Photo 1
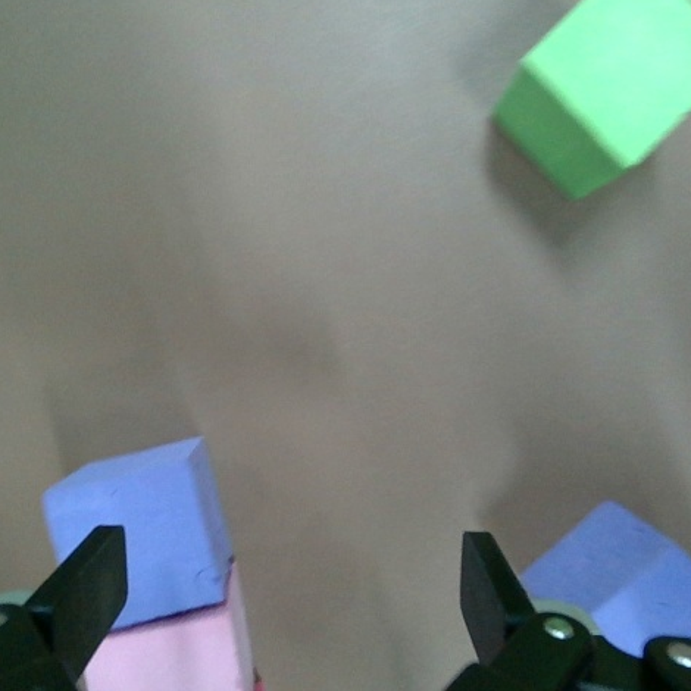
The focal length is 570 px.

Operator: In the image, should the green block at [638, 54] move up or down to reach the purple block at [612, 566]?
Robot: Down.
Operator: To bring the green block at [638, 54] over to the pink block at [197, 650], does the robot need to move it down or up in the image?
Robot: Down.
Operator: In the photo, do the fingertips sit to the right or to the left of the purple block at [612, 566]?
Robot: Left.
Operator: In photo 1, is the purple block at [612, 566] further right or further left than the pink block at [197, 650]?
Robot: Right.
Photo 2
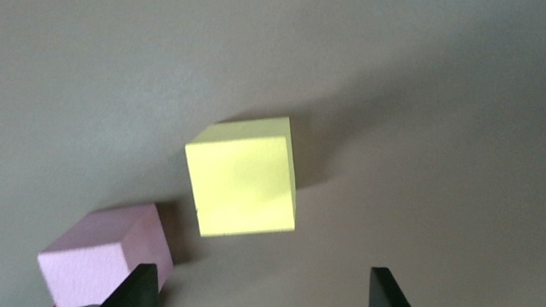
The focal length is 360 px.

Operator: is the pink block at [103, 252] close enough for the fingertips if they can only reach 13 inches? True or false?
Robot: True.
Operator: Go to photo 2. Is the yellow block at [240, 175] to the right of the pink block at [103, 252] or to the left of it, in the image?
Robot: Right.
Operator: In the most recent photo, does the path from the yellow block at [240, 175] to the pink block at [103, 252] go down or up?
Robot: Down.
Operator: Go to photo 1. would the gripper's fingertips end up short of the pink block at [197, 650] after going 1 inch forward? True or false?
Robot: True.
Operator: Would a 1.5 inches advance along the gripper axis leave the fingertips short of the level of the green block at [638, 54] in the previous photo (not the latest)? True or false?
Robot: True.
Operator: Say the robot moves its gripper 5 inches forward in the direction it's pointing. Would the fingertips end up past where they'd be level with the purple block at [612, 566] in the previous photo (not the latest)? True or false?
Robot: True.
